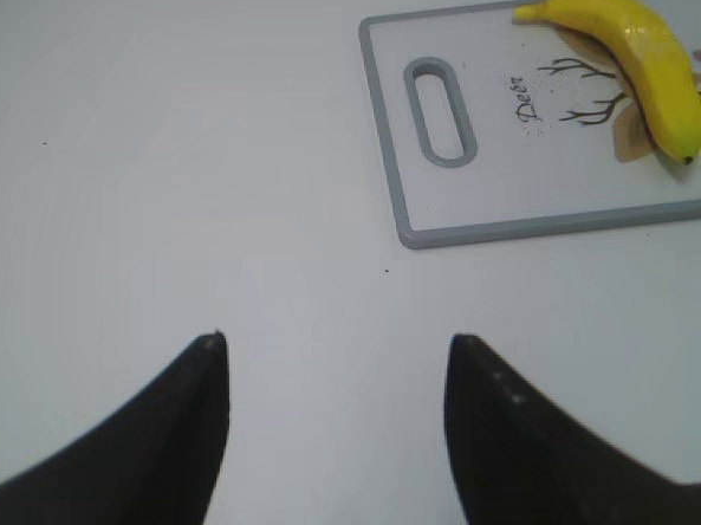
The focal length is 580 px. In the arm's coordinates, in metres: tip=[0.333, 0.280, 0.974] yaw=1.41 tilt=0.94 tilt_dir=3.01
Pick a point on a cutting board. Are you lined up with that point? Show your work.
Cutting board: pixel (513, 131)
Spot straight below the gripper: (341, 518)
Error right in the image ≈ 0.128 m
Error up in the image ≈ 0.256 m
Image right, in the arm's axes = (cos(yaw), sin(yaw)) = (cos(1.41), sin(1.41)) = (0.160, 0.987)
Image up, in the arm's axes = (-sin(yaw), cos(yaw)) = (-0.987, 0.160)
Move = error right × image right + error up × image up = 0.128 × (0.160, 0.987) + 0.256 × (-0.987, 0.160) = (-0.232, 0.167) m
Goal = tip + move = (0.333, 0.280) + (-0.232, 0.167) = (0.101, 0.447) m
Distance to move = √((-0.232)² + 0.167²) = 0.286 m
Lined up (within 0.02 m)? 0.286 ≥ 0.02, so no
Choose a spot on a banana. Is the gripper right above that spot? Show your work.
Banana: pixel (651, 57)
Spot straight below the gripper: (341, 518)
Error right in the image ≈ 0.225 m
Error up in the image ≈ 0.296 m
Image right, in the arm's axes = (cos(yaw), sin(yaw)) = (cos(1.41), sin(1.41)) = (0.160, 0.987)
Image up, in the arm's axes = (-sin(yaw), cos(yaw)) = (-0.987, 0.160)
Move = error right × image right + error up × image up = 0.225 × (0.160, 0.987) + 0.296 × (-0.987, 0.160) = (-0.256, 0.269) m
Goal = tip + move = (0.333, 0.280) + (-0.256, 0.269) = (0.077, 0.549) m
Distance to move = √((-0.256)² + 0.269²) = 0.371 m
Lined up (within 0.02 m)? 0.371 ≥ 0.02, so no
